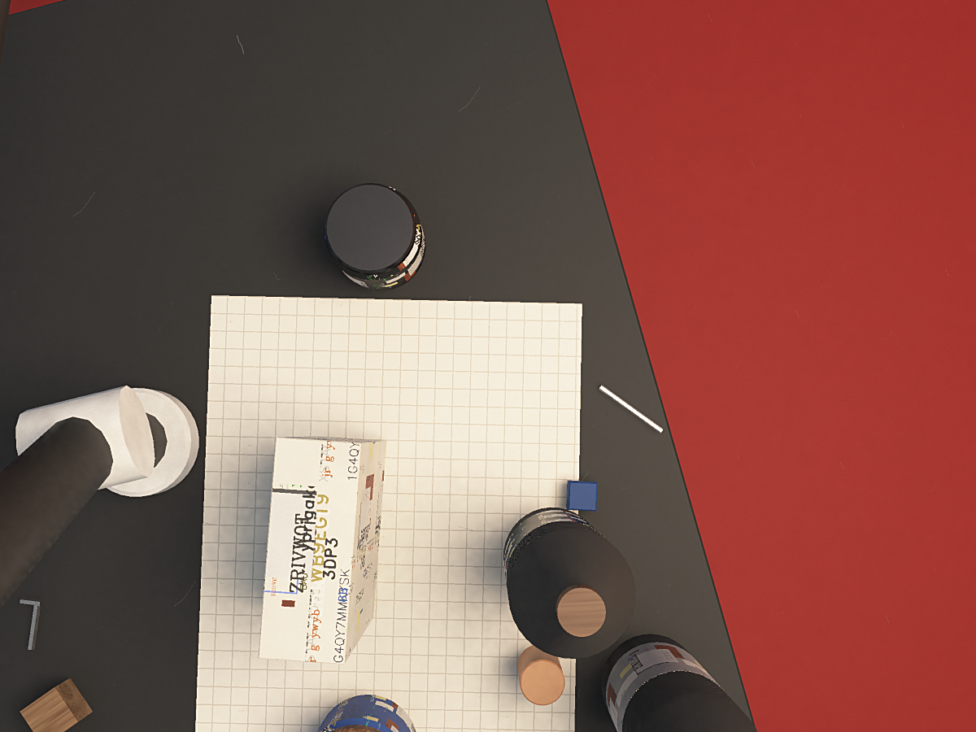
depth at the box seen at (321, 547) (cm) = 80.1
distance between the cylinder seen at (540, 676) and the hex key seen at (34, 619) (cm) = 45.2
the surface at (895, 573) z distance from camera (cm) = 194.2
